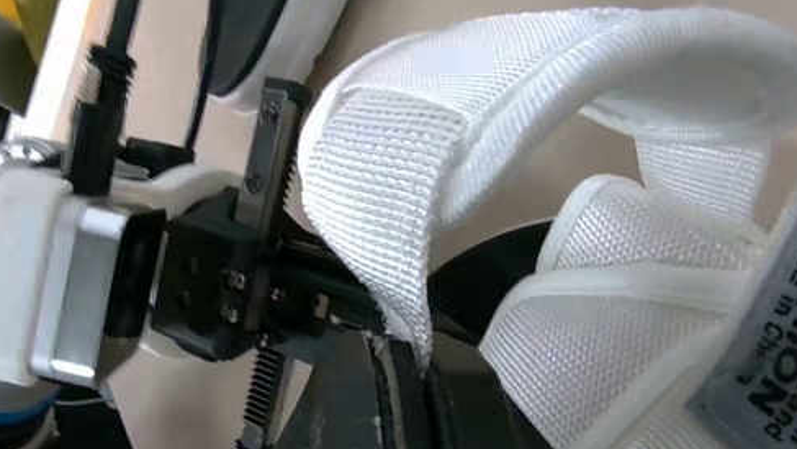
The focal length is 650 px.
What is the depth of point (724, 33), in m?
0.084
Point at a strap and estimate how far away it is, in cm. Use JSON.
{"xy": [378, 185], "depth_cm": 8.1}
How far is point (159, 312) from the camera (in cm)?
17.8
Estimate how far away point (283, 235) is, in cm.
18.7
